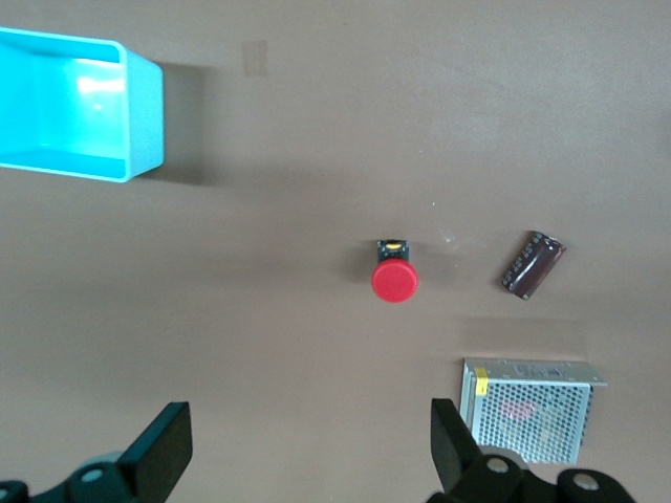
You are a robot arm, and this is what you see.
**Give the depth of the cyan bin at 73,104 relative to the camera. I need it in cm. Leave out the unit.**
39.4

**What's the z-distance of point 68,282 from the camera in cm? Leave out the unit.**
45.4

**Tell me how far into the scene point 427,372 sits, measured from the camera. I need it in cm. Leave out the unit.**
44.4

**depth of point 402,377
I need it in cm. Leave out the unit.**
44.9

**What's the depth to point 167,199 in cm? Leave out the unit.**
41.4

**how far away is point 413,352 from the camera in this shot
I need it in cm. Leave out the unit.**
43.9

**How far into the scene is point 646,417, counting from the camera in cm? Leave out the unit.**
43.4

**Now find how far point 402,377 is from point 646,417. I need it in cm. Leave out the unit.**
26.5

